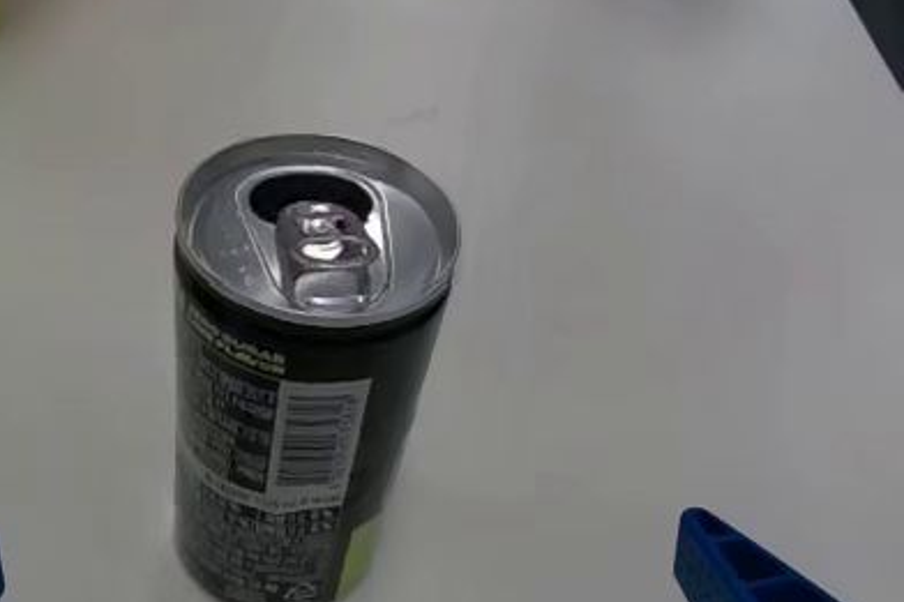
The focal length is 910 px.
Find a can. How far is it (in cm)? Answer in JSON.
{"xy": [305, 312], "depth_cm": 14.8}
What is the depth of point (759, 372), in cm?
29.9
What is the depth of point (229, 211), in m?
0.164
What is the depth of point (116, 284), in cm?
29.0
